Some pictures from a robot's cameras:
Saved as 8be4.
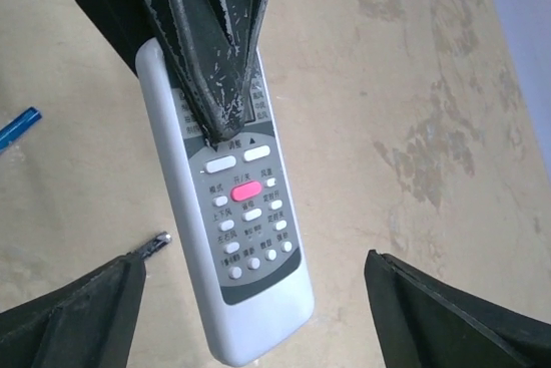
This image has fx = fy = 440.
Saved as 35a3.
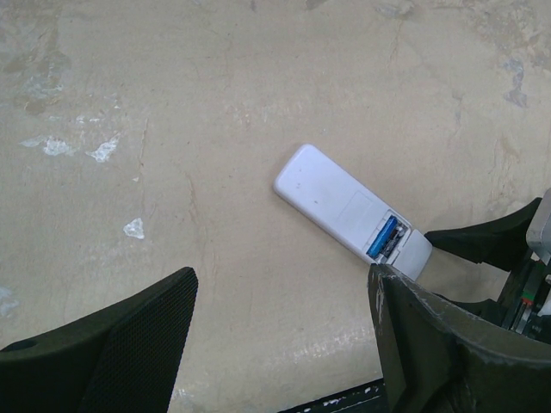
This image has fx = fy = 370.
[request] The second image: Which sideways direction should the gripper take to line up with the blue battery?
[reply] right
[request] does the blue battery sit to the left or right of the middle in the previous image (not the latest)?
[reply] left
